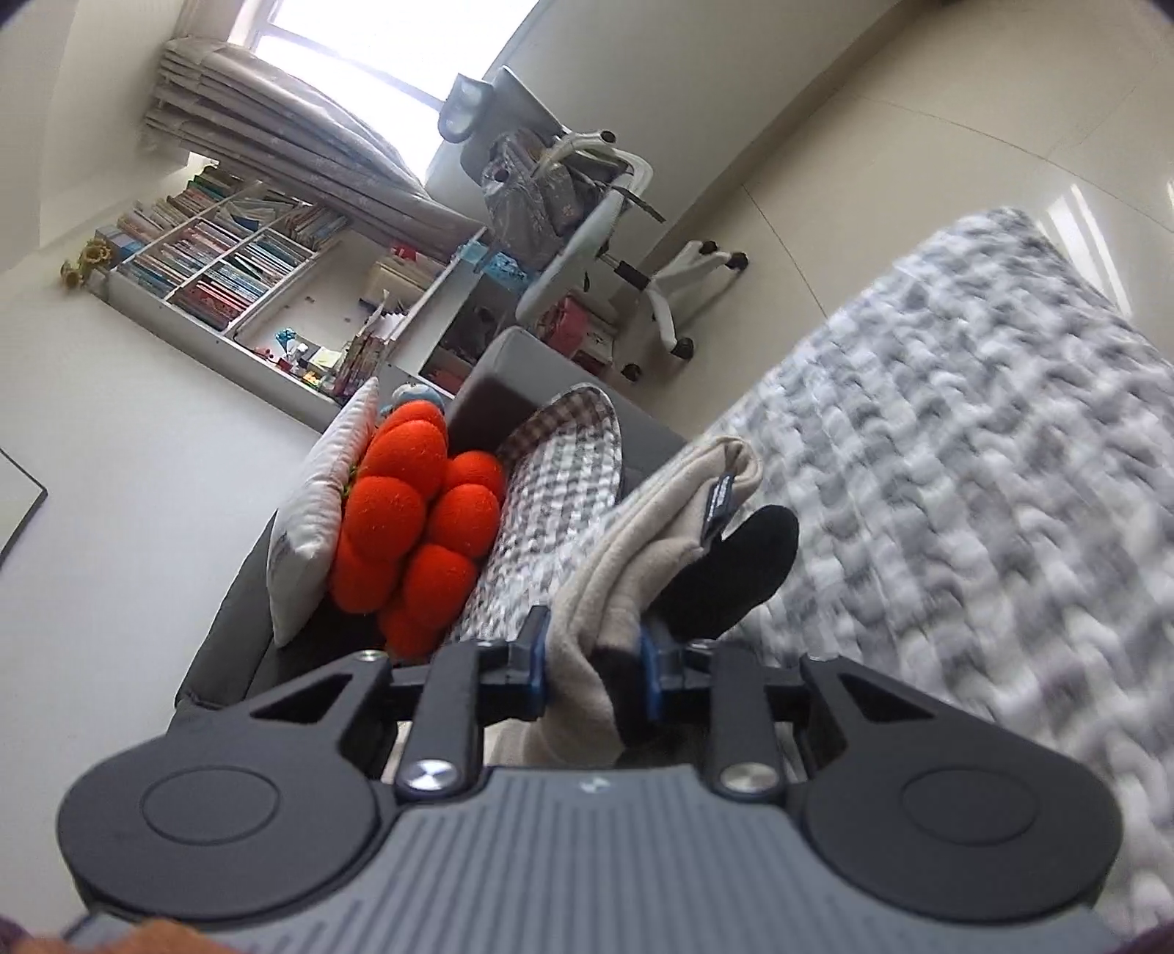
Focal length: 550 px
Query: Which horizontal direction must the white pillow at 307,525 itself travel to be centred in the picture?
Result: right
Query: Hey, the place where the orange ball-shaped cushion at 462,521 is: how would the white pillow at 307,525 have to move to get there, in the camera's left/right, up/down and forward/back?
Result: right 0.232 m, then up 0.006 m, then forward 0.063 m
Query: With an aperture of 0.2 m, is the gripper wide enough for the orange ball-shaped cushion at 462,521? True or false?
Result: true
